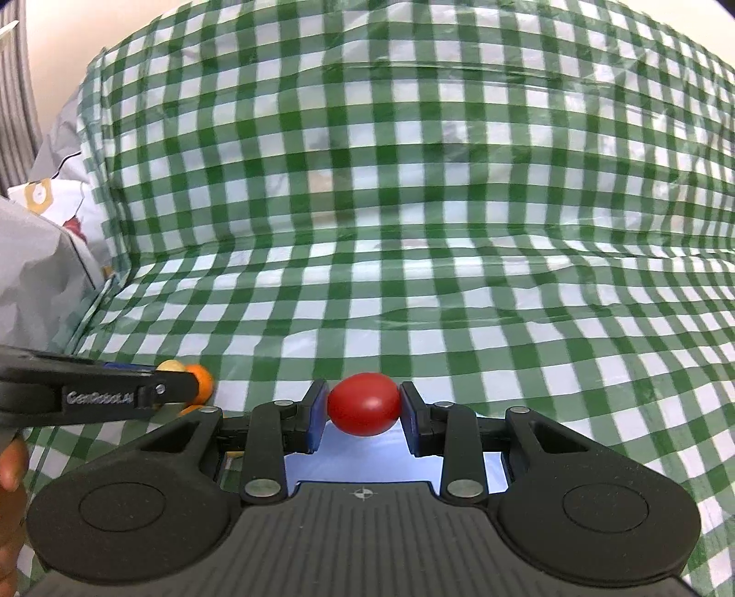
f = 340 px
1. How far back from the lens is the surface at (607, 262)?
It's roughly 37.7 cm from the lens.
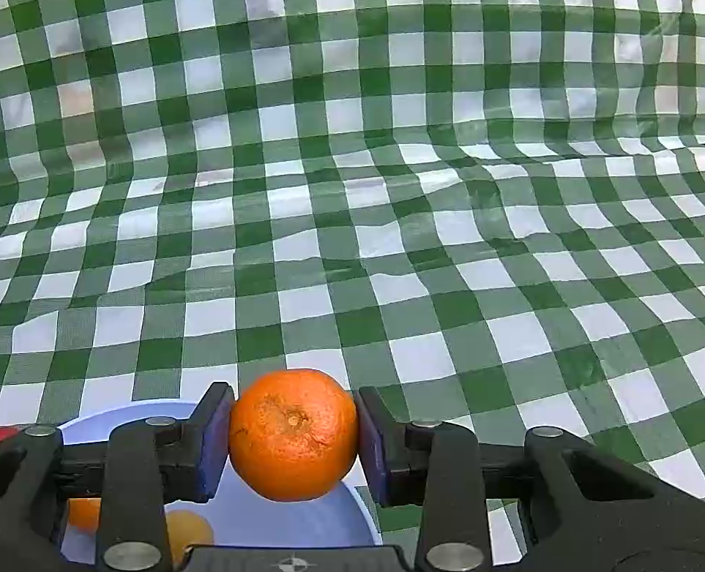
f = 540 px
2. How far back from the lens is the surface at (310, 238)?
It's roughly 40.4 cm from the lens.
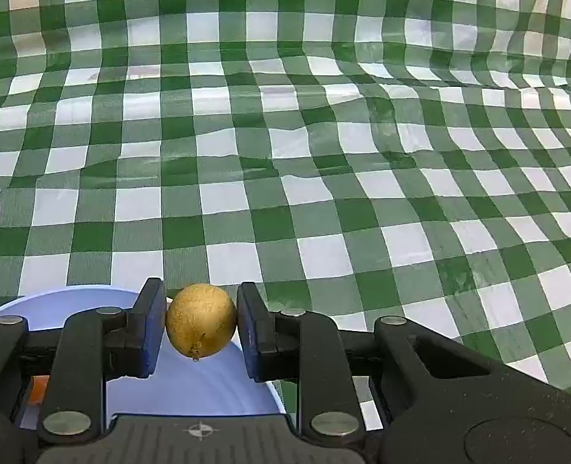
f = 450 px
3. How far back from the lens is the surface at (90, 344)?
It's roughly 7.9 cm from the lens.
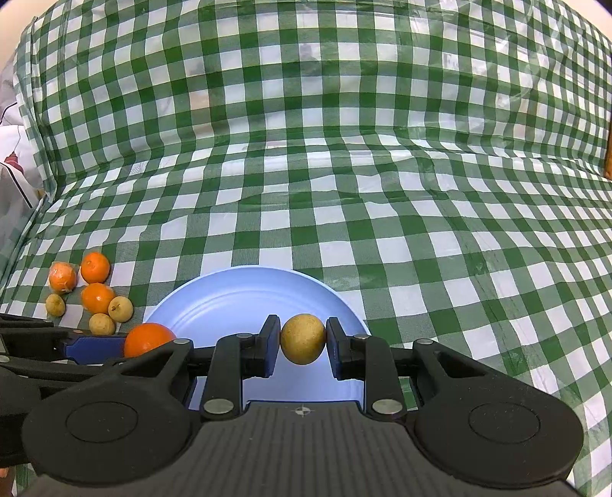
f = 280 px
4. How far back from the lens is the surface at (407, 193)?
It's roughly 35.3 cm from the lens.
